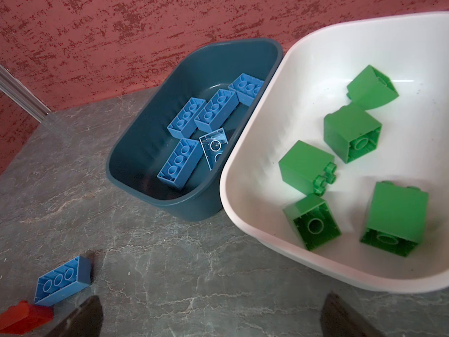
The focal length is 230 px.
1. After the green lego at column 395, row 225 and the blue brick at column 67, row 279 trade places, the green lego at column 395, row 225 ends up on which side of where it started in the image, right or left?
Left
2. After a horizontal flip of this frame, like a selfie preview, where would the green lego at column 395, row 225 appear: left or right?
Left
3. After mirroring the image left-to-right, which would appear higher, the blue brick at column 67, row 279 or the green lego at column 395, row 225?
The green lego
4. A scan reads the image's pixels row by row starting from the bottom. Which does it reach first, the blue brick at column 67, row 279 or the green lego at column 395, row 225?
The blue brick
